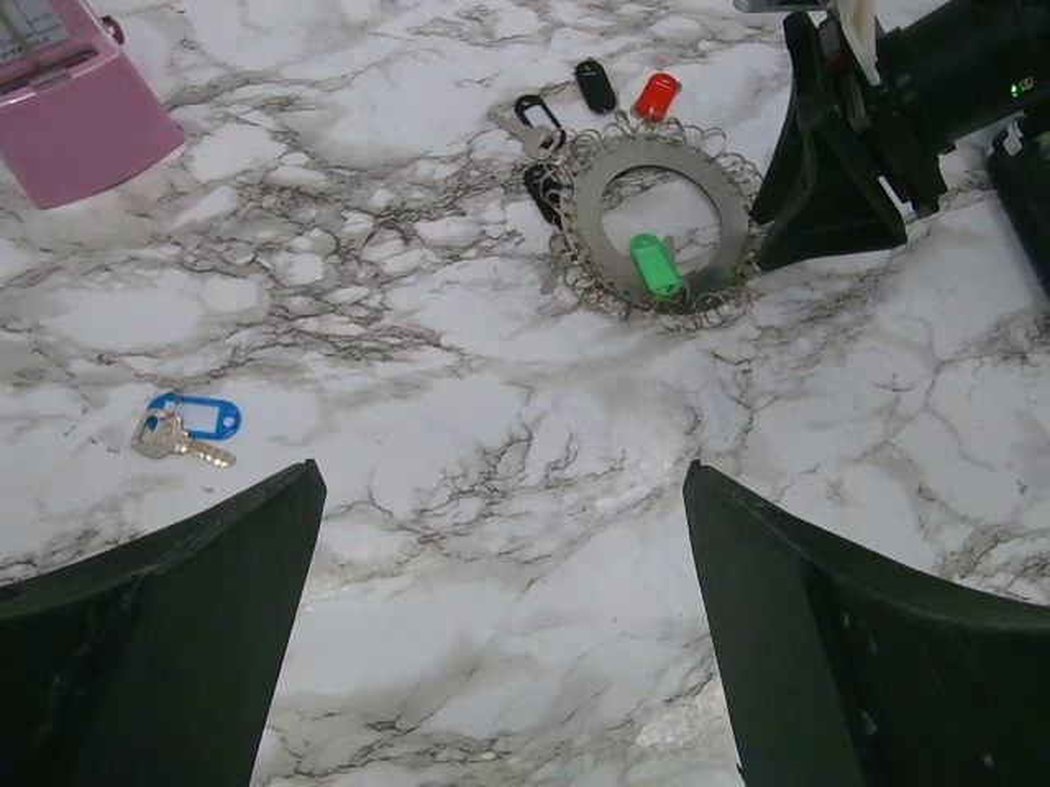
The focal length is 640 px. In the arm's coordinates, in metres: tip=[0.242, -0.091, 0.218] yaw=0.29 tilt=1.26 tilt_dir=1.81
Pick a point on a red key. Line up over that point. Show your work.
Red key: at (661, 89)
Where the gripper would land: (465, 581)
Gap right in the image ≈ 0.131 m
Gap up in the image ≈ 0.347 m
Image right, in the arm's axes = (cos(yaw), sin(yaw)) = (cos(0.29), sin(0.29)) = (0.958, 0.286)
Image up, in the arm's axes = (-sin(yaw), cos(yaw)) = (-0.286, 0.958)
Move = gap right · image right + gap up · image up = 0.131 · (0.958, 0.286) + 0.347 · (-0.286, 0.958) = (0.026, 0.370) m
Target = tip + move = (0.242, -0.091) + (0.026, 0.370) = (0.268, 0.279) m
Distance to move = √(0.026² + 0.370²) = 0.371 m
Lined up before moving (within 0.02 m)? 0.371 ≥ 0.02, so no
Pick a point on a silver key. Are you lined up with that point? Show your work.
Silver key: at (166, 438)
Where the gripper would land: (465, 581)
Gap right in the image ≈ -0.161 m
Gap up in the image ≈ 0.071 m
Image right, in the arm's axes = (cos(yaw), sin(yaw)) = (cos(0.29), sin(0.29)) = (0.958, 0.286)
Image up, in the arm's axes = (-sin(yaw), cos(yaw)) = (-0.286, 0.958)
Move = gap right · image right + gap up · image up = -0.161 · (0.958, 0.286) + 0.071 · (-0.286, 0.958) = (-0.175, 0.022) m
Target = tip + move = (0.242, -0.091) + (-0.175, 0.022) = (0.067, -0.069) m
Distance to move = √((-0.175)² + 0.022²) = 0.176 m
Lined up (within 0.02 m)? 0.176 ≥ 0.02, so no
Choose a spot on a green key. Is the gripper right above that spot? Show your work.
Green key: at (650, 254)
Where the gripper would land: (465, 581)
Gap right in the image ≈ 0.112 m
Gap up in the image ≈ 0.204 m
Image right, in the arm's axes = (cos(yaw), sin(yaw)) = (cos(0.29), sin(0.29)) = (0.958, 0.286)
Image up, in the arm's axes = (-sin(yaw), cos(yaw)) = (-0.286, 0.958)
Move = gap right · image right + gap up · image up = 0.112 · (0.958, 0.286) + 0.204 · (-0.286, 0.958) = (0.049, 0.227) m
Target = tip + move = (0.242, -0.091) + (0.049, 0.227) = (0.291, 0.136) m
Distance to move = √(0.049² + 0.227²) = 0.232 m
Lined up (within 0.02 m)? 0.232 ≥ 0.02, so no
